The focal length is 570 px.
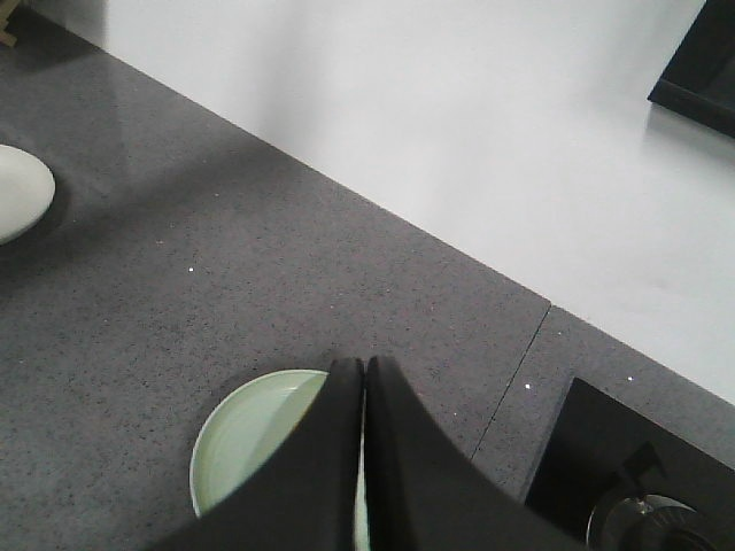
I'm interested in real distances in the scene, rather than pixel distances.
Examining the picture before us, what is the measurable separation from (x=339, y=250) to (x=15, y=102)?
1.692 ft

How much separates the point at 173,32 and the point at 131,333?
510mm

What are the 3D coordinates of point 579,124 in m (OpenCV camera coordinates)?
(0.232, -0.146, 0.627)

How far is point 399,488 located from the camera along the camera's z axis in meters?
0.071

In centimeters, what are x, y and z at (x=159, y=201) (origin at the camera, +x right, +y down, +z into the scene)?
(-26.9, -7.2, 73.3)

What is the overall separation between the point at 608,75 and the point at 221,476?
0.539 m

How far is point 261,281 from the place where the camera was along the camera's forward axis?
67.2 centimetres

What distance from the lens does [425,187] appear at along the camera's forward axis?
773 mm

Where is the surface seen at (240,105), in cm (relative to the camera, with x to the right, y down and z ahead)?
(-19.5, -23.4, 87.3)

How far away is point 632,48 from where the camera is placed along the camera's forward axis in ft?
1.854

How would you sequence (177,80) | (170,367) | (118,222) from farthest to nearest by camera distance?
(177,80)
(118,222)
(170,367)

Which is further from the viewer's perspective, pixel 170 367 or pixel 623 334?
pixel 623 334

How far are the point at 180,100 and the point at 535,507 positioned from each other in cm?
76.6

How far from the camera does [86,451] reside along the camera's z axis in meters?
0.490

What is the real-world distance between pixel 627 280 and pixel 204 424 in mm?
507

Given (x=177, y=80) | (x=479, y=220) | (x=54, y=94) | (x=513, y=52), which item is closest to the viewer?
(x=513, y=52)

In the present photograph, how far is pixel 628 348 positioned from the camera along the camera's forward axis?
0.728 m

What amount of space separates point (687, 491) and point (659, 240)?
0.266 meters

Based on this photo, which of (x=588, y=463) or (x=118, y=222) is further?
(x=118, y=222)

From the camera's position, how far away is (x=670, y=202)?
0.618 m

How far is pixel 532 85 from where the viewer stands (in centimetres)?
63.3

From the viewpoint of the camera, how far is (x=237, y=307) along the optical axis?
2.093 feet

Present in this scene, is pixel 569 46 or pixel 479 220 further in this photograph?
pixel 479 220
